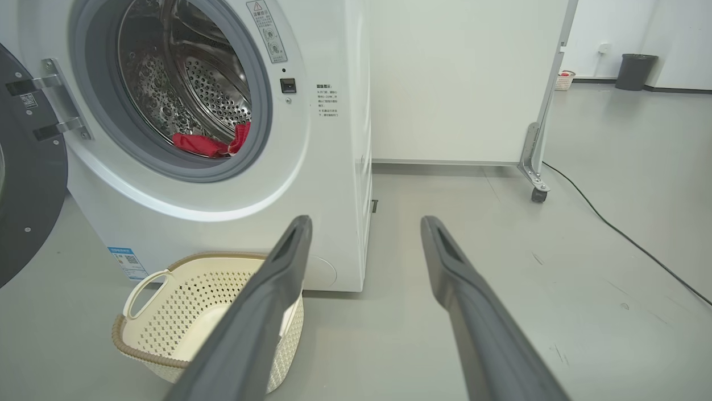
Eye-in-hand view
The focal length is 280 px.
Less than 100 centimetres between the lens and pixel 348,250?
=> yes
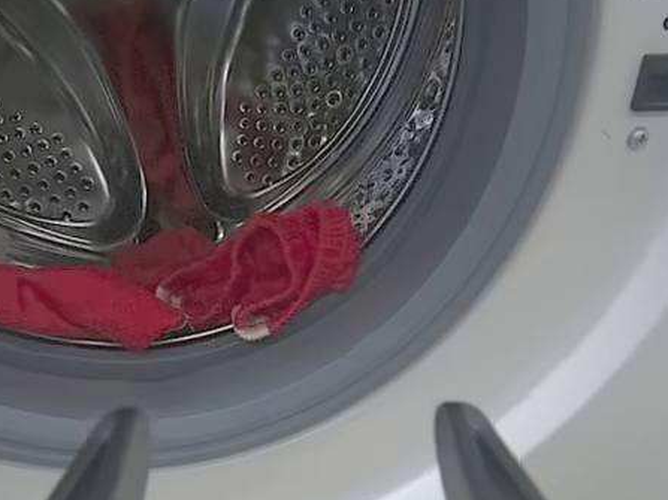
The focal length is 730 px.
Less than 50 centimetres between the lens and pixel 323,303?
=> yes
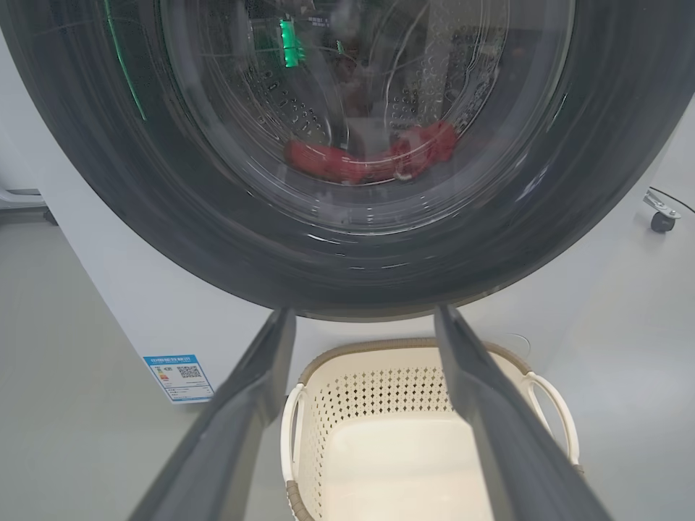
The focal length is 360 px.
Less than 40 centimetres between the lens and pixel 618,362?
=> no
